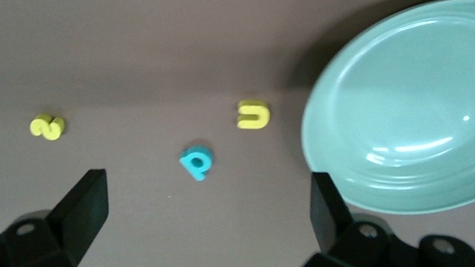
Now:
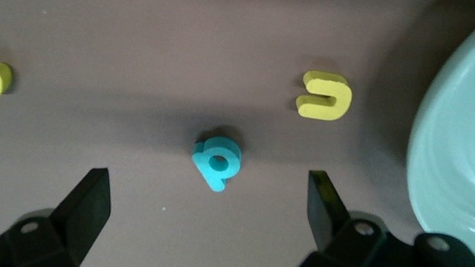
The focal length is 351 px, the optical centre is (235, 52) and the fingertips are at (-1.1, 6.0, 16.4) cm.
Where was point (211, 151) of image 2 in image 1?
[192, 155]
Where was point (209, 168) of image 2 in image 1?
[192, 166]
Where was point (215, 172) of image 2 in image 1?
[196, 168]
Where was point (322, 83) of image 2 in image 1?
[249, 107]
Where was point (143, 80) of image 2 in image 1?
[144, 117]
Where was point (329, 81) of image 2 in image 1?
[253, 106]
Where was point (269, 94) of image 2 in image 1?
[220, 116]
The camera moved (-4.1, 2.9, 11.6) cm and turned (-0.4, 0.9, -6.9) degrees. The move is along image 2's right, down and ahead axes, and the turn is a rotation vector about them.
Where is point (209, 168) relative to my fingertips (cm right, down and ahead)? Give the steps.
Same point in image 1: (192, 166)
Lens distortion: small
With the camera's turn undone = (192, 166) rotated by (0.4, -0.9, 6.9) degrees = (173, 157)
Shift in x = 173 − 209 = -36 px
Pixels from centre = 173 − 235 = -62 px
Depth = (focal length × move right − pixels from centre × move ahead) / shift = (351 × (-4.1) − (-62) × 11.6) / (-36) = (-1439.1 − (-719.2)) / (-36) = -719.9 / (-36) = 20.0 cm
Right of the camera = (x − centre x) × depth / focal length = (209 − 235) × 20.0 / 351 = -1.5 cm
Down from the camera = (y − centre y) × depth / focal length = (168 − 52) × 20.0 / 351 = 6.6 cm
From the fingertips = (right, down, depth) − fingertips = (-1.5, 6.6, 20.0) − (-1.1, 6.0, 16.4) = (-0.4, 0.6, 3.6) cm
Between the fingers? no
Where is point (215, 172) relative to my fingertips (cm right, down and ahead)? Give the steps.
Same point in image 1: (196, 168)
Lens distortion: small
With the camera's turn undone = (196, 168) rotated by (0.4, -0.9, 6.9) degrees = (177, 160)
Shift in x = 177 − 215 = -38 px
Pixels from centre = 177 − 235 = -58 px
Depth = (focal length × move right − pixels from centre × move ahead) / shift = (351 × (-4.1) − (-58) × 11.6) / (-38) = (-1439.1 − (-672.8)) / (-38) = -766.3 / (-38) = 20.2 cm
Right of the camera = (x − centre x) × depth / focal length = (215 − 235) × 20.2 / 351 = -1.2 cm
Down from the camera = (y − centre y) × depth / focal length = (172 − 52) × 20.2 / 351 = 6.9 cm
From the fingertips = (right, down, depth) − fingertips = (-1.2, 6.9, 20.2) − (-1.1, 6.0, 16.4) = (-0.1, 0.9, 3.8) cm
Between the fingers? no
